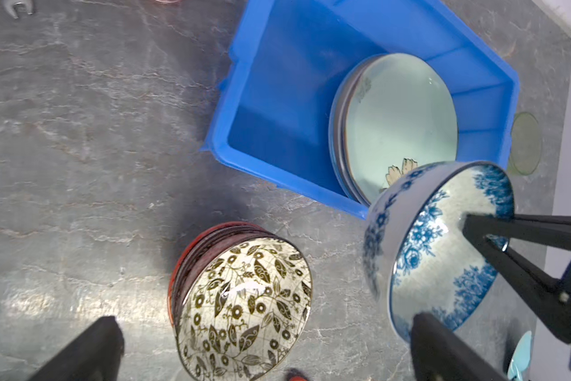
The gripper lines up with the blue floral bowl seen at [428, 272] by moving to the right.
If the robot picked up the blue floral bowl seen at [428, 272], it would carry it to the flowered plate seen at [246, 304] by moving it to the left in the frame.
